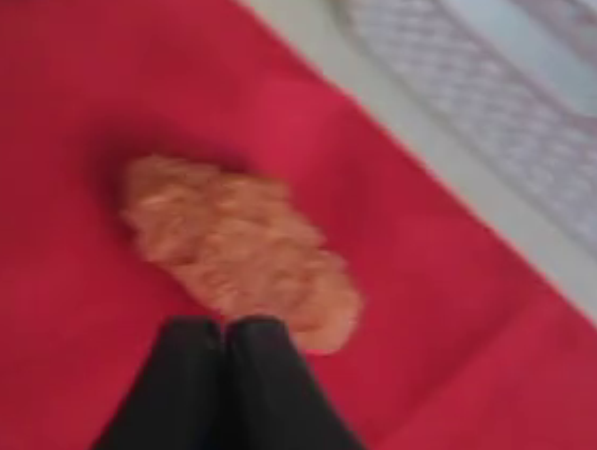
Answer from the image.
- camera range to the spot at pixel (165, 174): 280 millimeters.
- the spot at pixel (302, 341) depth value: 266 millimeters.
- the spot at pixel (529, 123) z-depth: 292 millimeters.
